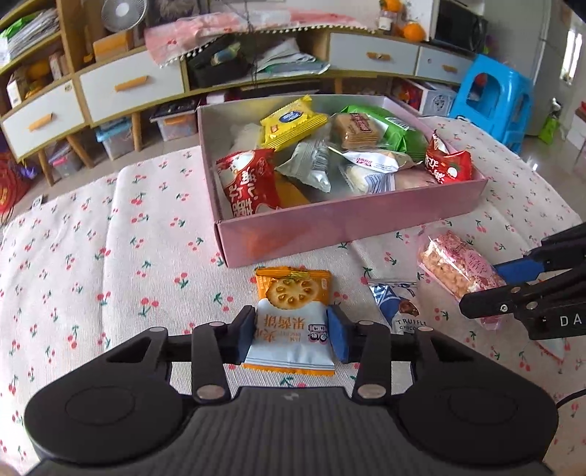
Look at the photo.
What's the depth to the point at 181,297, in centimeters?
17.1
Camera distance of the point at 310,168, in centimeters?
22.5
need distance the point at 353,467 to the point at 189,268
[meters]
0.172
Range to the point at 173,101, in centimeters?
82.8
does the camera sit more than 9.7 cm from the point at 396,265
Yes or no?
Yes.
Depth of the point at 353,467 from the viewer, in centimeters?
3.7
